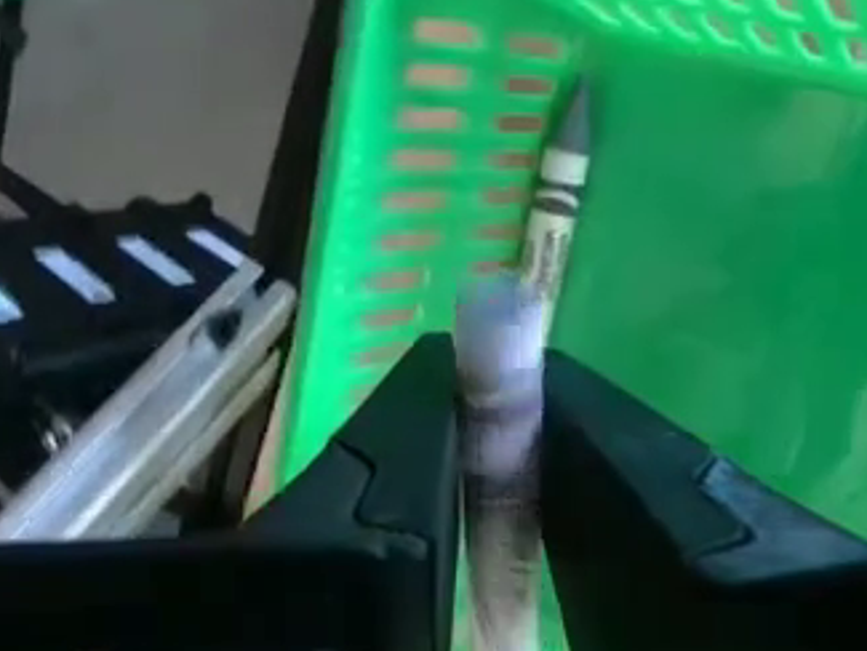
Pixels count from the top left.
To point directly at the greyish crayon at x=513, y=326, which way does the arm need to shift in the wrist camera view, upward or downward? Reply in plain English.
Up, in the camera frame.
